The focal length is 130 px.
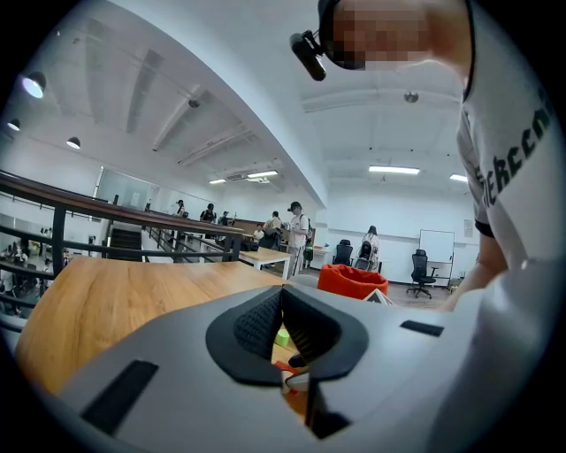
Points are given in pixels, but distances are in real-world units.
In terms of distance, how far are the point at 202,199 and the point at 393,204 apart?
752.0 centimetres

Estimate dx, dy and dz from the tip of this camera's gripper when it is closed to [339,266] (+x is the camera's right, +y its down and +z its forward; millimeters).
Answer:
(180, 93, 289)

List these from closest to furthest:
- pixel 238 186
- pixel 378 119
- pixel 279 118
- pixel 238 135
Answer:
pixel 279 118, pixel 378 119, pixel 238 135, pixel 238 186

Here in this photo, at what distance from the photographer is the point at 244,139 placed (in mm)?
3142

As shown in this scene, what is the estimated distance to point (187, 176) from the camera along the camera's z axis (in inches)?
194.24

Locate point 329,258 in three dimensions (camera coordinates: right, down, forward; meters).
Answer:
(1.543, 1.187, 4.019)

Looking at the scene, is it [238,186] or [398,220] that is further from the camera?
[238,186]

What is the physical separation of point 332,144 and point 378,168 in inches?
49.34

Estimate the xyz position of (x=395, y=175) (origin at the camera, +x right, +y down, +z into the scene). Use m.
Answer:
(3.284, -1.316, 3.010)

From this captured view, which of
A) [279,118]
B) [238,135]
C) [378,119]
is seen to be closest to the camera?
[279,118]

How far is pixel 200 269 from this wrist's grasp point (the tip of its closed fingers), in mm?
725

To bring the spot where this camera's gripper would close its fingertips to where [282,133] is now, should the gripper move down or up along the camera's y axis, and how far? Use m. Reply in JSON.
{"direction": "up", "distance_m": 1.185}

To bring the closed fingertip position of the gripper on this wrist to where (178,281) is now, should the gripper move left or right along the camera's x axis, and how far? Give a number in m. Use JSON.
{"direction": "left", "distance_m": 0.421}

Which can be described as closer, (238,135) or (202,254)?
(202,254)

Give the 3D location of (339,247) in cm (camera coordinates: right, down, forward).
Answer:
(175.3, 77.6, 378.6)

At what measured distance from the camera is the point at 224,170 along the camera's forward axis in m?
5.110

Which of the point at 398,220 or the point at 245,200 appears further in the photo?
the point at 245,200

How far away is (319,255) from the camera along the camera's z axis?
4074 mm

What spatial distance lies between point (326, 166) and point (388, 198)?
214.7 centimetres

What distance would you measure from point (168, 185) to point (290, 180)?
4.922 m

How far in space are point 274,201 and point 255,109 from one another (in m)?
4.114

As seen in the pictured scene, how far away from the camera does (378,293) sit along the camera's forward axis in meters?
0.153

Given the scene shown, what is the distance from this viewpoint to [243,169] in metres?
4.653

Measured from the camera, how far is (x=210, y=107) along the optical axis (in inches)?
86.19

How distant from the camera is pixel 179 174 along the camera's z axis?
466.6 cm

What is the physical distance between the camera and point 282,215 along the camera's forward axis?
4920mm

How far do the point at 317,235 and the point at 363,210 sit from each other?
1.653 metres
